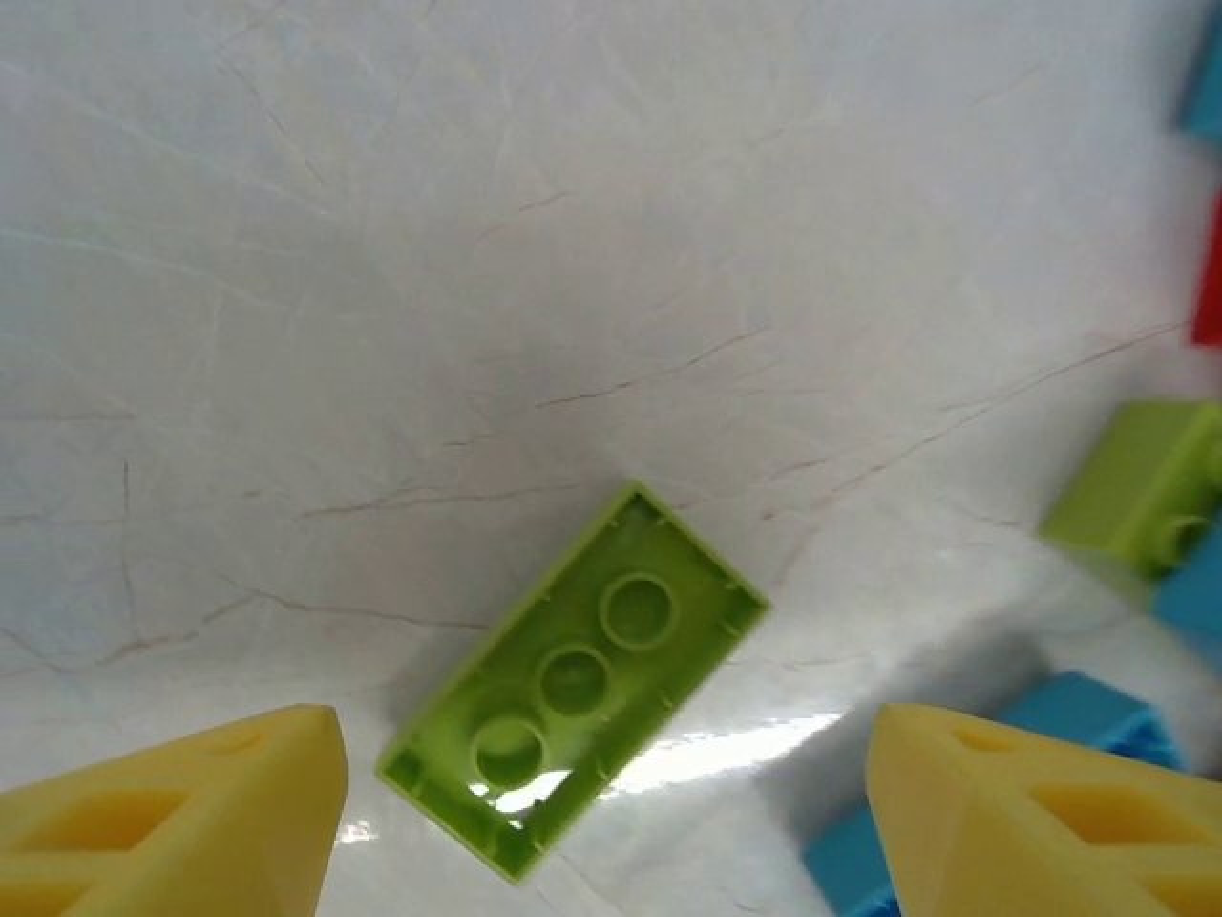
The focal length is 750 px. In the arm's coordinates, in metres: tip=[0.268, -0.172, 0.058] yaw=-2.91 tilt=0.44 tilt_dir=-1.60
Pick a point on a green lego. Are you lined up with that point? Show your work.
Green lego: pixel (642, 610)
Spot straight below the gripper: (580, 661)
Gap right in the image ≈ 0.010 m
Gap up in the image ≈ 0.009 m
Image right, in the arm's axes = (cos(yaw), sin(yaw)) = (cos(-2.91), sin(-2.91)) = (-0.973, -0.230)
Image up, in the arm's axes = (-sin(yaw), cos(yaw)) = (0.230, -0.973)
Move = gap right * image right + gap up * image up = 0.010 * (-0.973, -0.230) + 0.009 * (0.230, -0.973) = (-0.008, -0.011) m
Target = tip + move = (0.268, -0.172) + (-0.008, -0.011) = (0.260, -0.183) m
Distance to move = sqrt((-0.008)^2 + (-0.011)^2) = 0.014 m
Lined up (within 0.02 m)? 0.014 < 0.02, so yes
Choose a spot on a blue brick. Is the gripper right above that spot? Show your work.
Blue brick: pixel (1072, 707)
Spot straight below the gripper: (580, 661)
Gap right in the image ≈ 0.087 m
Gap up in the image ≈ -0.010 m
Image right, in the arm's axes = (cos(yaw), sin(yaw)) = (cos(-2.91), sin(-2.91)) = (-0.973, -0.230)
Image up, in the arm's axes = (-sin(yaw), cos(yaw)) = (0.230, -0.973)
Move = gap right * image right + gap up * image up = 0.087 * (-0.973, -0.230) + (-0.010) * (0.230, -0.973) = (-0.087, -0.010) m
Target = tip + move = (0.268, -0.172) + (-0.087, -0.010) = (0.181, -0.182) m
Distance to move = sqrt((-0.087)^2 + (-0.010)^2) = 0.088 m
Lined up (within 0.02 m)? 0.088 >= 0.02, so no
